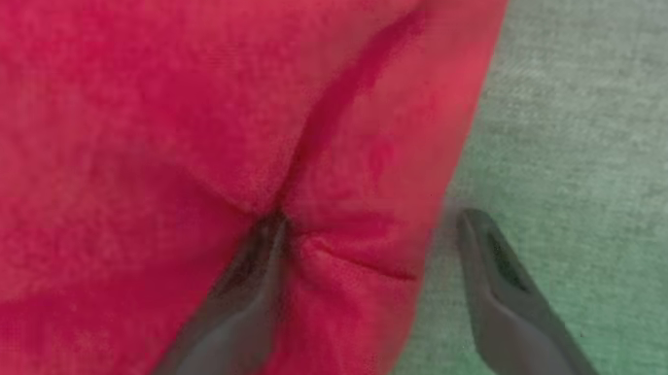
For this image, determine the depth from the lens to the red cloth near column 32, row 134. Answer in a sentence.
I'd estimate 3.7 inches.
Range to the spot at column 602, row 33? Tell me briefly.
Somewhere near 3.3 inches.
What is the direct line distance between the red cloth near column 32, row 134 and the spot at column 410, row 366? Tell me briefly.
Just about 3.4 inches.
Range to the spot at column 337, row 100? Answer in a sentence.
I'd say 3.4 inches.
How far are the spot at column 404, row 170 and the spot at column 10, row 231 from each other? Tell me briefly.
Roughly 3.1 inches in a straight line.
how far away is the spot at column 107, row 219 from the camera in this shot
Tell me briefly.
3.8 inches, roughly.
